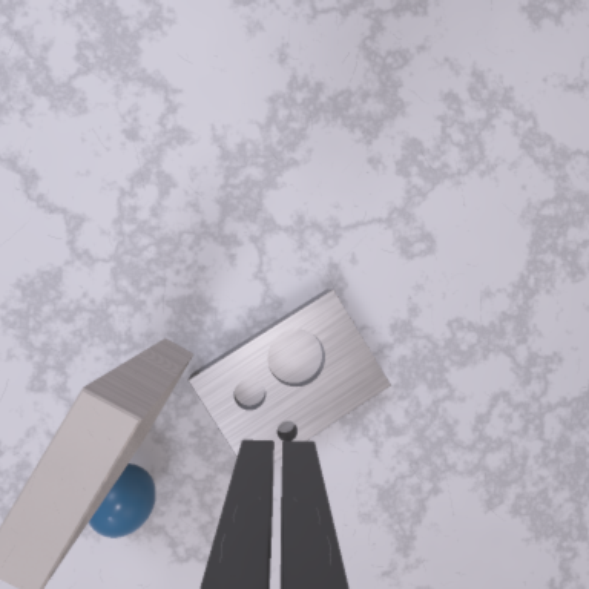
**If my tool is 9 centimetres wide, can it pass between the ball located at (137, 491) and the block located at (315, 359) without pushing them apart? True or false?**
False

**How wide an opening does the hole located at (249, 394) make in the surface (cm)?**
2 centimetres

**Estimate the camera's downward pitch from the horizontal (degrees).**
83°

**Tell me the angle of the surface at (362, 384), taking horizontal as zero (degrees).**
0°

